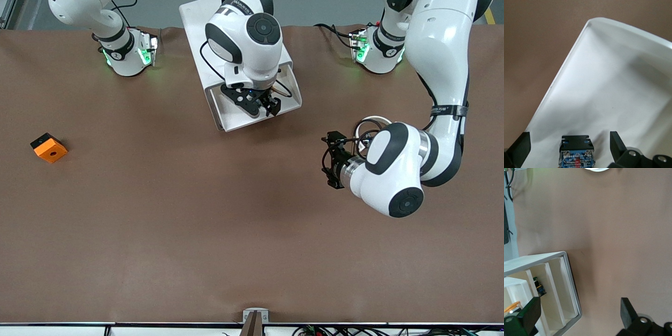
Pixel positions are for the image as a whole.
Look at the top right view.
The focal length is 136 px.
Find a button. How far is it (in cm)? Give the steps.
Location: (575, 152)
Endpoints: (559, 151), (594, 151)
Size in pixels = 594 - 559 = 35 px
True size ≈ 3.5 cm
Distance = focal length × true size / size in pixels = 136 × 3.5 / 35 = 13.6 cm
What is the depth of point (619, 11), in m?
0.349
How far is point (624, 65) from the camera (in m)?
0.152
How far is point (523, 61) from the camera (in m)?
0.345
